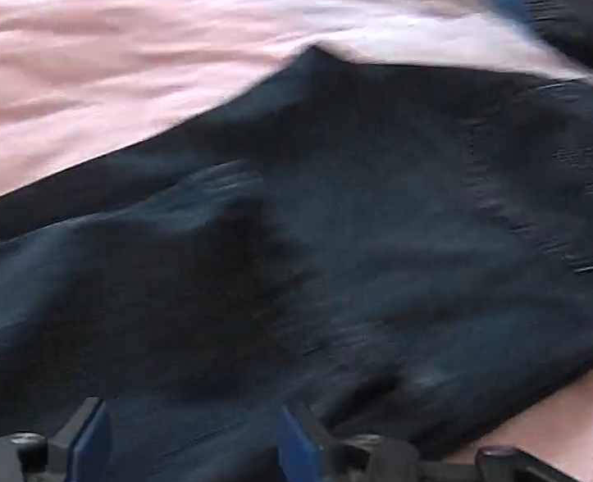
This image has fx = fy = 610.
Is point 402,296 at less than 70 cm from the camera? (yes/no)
yes
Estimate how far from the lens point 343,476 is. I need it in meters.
Looks like 0.097 m.
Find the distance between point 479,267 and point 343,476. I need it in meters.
approx 0.269 m
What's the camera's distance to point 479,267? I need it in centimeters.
About 34.6 cm.
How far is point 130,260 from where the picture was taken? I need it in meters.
The camera is 0.281 m from point 130,260.
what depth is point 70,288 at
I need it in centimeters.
It's 26.1 cm away.
